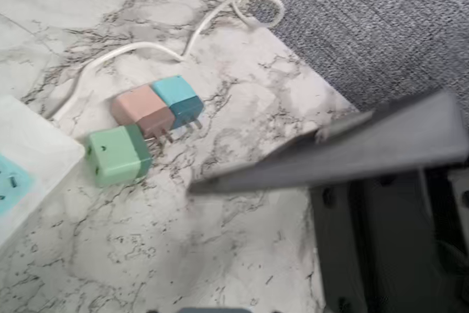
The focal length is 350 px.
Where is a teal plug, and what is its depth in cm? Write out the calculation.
Pixel: (117, 153)
Edge pixels: (88, 162), (147, 148)
Span in pixels = sqrt((147 - 88)^2 + (162 - 148)^2) = 61 px
Actual span: about 4.8 cm
Depth = focal length * actual span / span in pixels = 350 * 4.8 / 61 = 27.5 cm
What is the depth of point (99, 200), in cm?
28.3
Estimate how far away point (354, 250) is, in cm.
12.6
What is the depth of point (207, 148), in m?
0.366
